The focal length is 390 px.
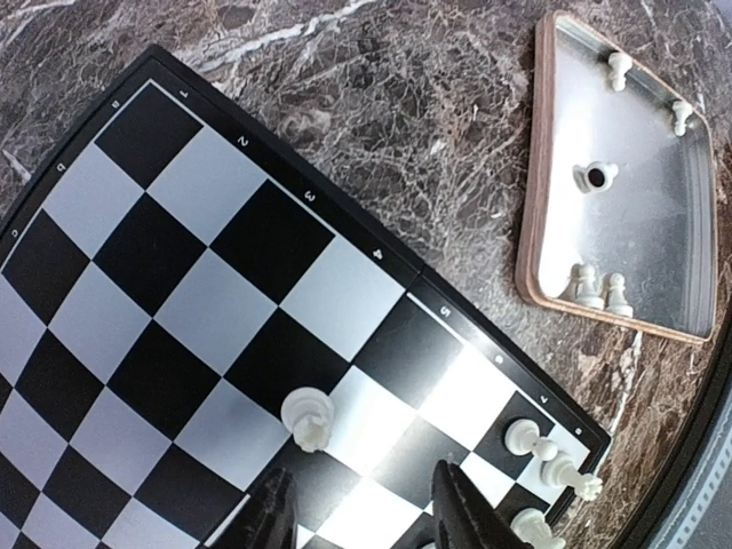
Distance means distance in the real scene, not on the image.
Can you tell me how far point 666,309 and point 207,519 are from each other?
0.265 m

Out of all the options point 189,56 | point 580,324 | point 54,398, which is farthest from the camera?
point 580,324

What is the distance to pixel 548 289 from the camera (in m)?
0.172

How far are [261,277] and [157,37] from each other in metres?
0.124

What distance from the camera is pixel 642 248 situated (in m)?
0.187

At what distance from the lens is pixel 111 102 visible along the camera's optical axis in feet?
0.395

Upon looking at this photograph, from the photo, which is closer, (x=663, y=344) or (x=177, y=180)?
(x=177, y=180)

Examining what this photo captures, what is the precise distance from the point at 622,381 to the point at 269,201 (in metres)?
0.208

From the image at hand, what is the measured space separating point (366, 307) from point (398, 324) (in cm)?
1.3

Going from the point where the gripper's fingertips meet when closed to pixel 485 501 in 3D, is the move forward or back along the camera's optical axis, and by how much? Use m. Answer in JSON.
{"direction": "back", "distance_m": 0.022}

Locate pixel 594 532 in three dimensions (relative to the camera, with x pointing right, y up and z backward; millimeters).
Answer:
(150, -161, -179)

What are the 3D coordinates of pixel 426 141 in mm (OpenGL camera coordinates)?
(30, 59, -163)

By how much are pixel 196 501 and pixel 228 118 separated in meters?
0.142

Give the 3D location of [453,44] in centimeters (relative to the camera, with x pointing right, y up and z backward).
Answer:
(4.9, 11.6, -16.9)

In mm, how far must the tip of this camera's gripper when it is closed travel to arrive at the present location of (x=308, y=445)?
40

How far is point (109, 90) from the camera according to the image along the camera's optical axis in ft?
0.397

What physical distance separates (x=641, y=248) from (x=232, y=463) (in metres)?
0.234

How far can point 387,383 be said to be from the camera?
13.8cm

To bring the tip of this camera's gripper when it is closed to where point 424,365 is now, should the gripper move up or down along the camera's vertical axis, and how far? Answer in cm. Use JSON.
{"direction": "up", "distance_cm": 2.1}

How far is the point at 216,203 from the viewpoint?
128mm

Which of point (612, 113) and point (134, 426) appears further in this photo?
point (612, 113)

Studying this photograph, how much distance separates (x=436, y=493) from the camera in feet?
0.280

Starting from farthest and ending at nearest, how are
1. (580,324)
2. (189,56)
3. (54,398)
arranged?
1. (580,324)
2. (189,56)
3. (54,398)

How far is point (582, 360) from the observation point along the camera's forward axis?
0.177 meters

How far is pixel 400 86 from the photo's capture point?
0.531 feet

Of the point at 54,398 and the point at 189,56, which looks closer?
the point at 54,398

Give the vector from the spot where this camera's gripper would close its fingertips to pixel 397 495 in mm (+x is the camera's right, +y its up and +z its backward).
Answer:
(14, -32, -45)
